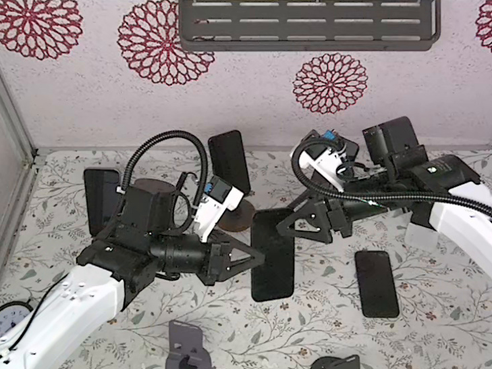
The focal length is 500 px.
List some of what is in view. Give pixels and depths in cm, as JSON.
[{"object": "front left grey round stand", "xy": [188, 364], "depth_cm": 84.6}]
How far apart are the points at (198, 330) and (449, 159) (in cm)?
46.0
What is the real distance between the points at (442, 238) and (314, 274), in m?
0.291
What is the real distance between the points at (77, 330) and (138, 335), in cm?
42.4
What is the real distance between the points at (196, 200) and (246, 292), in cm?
34.7
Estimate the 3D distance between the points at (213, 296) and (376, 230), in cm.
38.3
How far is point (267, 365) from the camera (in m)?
0.899
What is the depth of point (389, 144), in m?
0.665
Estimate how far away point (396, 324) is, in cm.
94.7
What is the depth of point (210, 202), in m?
0.714
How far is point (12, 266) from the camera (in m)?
1.030
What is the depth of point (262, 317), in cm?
96.0
